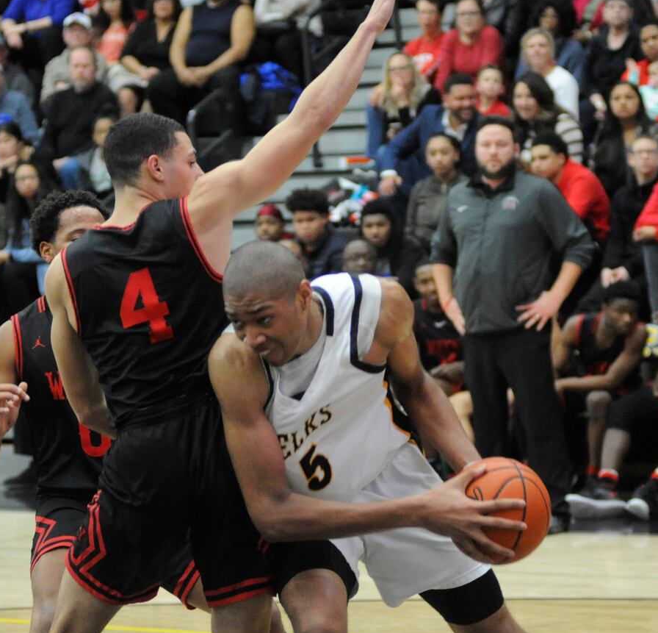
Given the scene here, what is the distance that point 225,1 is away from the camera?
486 inches

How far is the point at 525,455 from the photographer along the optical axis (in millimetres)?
8392

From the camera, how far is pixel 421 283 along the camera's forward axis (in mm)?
9215

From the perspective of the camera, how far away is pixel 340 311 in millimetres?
3659

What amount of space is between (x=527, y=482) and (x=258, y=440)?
0.69 meters

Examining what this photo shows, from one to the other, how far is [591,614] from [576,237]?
2607 millimetres

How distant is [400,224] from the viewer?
980 centimetres

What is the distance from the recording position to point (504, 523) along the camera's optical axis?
3.40 metres

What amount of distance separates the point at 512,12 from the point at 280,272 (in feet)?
27.3

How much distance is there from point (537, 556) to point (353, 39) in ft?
13.7

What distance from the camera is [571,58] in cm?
1066

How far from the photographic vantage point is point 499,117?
812 centimetres

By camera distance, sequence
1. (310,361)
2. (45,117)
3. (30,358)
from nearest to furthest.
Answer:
(310,361), (30,358), (45,117)

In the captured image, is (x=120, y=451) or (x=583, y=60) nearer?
(x=120, y=451)

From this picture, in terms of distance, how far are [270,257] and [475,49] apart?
7.79 m

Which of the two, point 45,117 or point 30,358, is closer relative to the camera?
point 30,358

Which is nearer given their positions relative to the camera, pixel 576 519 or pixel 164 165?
pixel 164 165

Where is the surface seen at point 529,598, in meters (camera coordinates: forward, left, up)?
(6.43, -0.91, -1.28)

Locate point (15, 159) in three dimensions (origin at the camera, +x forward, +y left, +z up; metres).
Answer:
(12.05, 2.68, 1.34)

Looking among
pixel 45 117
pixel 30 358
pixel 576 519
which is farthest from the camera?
pixel 45 117

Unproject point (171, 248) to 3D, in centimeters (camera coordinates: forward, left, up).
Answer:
(371, 41, 18)

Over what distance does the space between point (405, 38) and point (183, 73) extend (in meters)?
2.18

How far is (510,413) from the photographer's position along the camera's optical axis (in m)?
8.84
